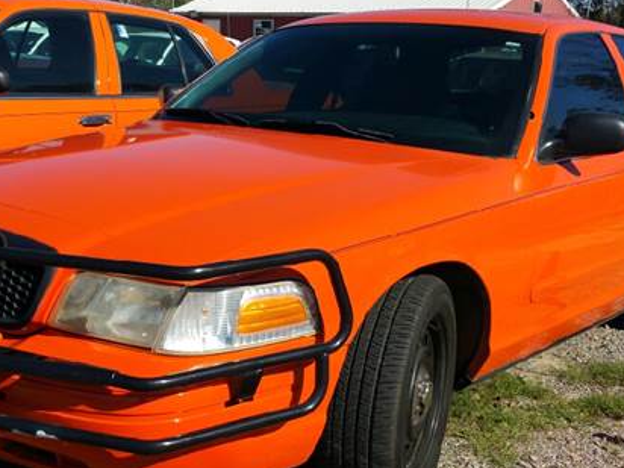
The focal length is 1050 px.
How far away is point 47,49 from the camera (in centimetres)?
604

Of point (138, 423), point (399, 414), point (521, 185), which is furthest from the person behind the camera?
point (521, 185)

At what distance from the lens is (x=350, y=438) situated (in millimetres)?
3093

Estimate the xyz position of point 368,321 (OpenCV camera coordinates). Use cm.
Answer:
(17, 26, 312)

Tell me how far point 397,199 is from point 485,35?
1.34m

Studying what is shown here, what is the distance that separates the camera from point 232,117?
14.0 ft

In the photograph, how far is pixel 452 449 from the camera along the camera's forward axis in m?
4.07

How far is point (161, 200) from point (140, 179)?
255 millimetres

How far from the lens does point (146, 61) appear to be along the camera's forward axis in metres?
6.56

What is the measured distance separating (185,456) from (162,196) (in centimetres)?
80

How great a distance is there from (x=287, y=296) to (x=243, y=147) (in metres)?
1.07

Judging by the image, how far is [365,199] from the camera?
10.5ft

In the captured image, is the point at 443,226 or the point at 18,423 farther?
the point at 443,226

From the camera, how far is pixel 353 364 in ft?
10.1

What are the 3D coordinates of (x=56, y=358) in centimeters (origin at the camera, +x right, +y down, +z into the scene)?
(-65, 32, 262)

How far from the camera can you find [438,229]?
334 cm

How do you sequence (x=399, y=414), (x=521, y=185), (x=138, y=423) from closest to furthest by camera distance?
(x=138, y=423) < (x=399, y=414) < (x=521, y=185)

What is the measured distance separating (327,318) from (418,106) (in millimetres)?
1477

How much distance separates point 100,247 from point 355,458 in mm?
1014

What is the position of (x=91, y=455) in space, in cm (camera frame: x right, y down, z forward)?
(-56, 57, 264)

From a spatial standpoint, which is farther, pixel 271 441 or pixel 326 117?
pixel 326 117

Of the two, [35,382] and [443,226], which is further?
[443,226]

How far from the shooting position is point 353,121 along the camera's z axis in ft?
13.4
